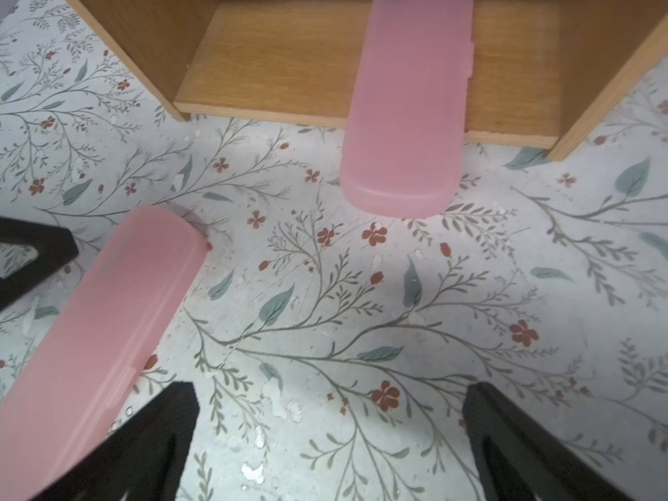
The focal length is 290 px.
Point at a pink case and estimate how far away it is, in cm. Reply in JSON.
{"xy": [61, 405], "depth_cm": 19.6}
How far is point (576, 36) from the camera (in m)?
0.188
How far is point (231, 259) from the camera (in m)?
0.228
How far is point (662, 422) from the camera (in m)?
0.152
